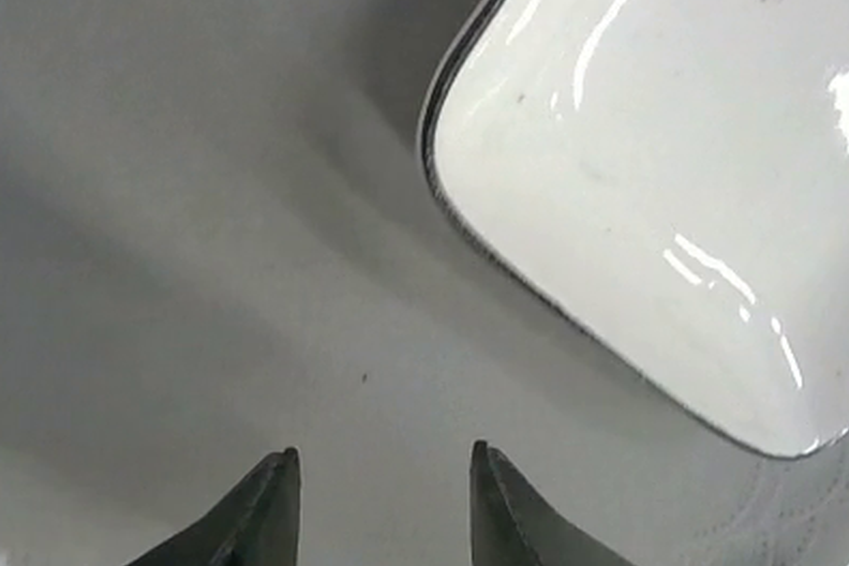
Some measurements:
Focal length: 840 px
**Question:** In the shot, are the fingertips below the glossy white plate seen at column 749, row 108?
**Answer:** Yes.

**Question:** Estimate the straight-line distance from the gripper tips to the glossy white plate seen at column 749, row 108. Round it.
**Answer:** 11 cm.

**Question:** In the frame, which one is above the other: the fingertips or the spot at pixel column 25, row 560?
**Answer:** The fingertips.

